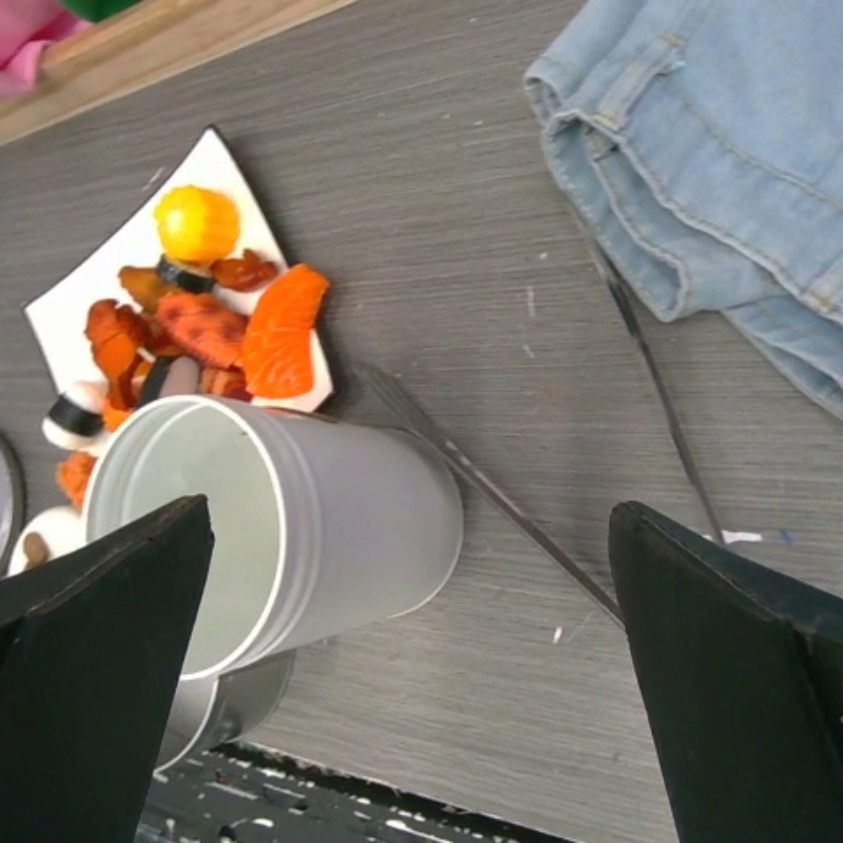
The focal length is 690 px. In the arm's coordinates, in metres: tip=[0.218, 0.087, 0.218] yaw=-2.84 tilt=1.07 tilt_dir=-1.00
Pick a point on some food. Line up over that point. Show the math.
Food: at (276, 360)
Where the gripper would land: (605, 517)
Gap right in the picture ≈ -0.176 m
Gap up in the picture ≈ 0.090 m
Picture right, in the arm's axes = (cos(yaw), sin(yaw)) = (cos(-2.84), sin(-2.84)) = (-0.955, -0.297)
Picture up, in the arm's axes = (-sin(yaw), cos(yaw)) = (0.297, -0.955)
Move = gap right · picture right + gap up · picture up = -0.176 · (-0.955, -0.297) + 0.090 · (0.297, -0.955) = (0.195, -0.034) m
New position = tip + move = (0.218, 0.087) + (0.195, -0.034) = (0.413, 0.053) m
Distance to move = √(0.195² + (-0.034)²) = 0.198 m
Lined up before moving (within 0.02 m)? 0.198 ≥ 0.02, so no
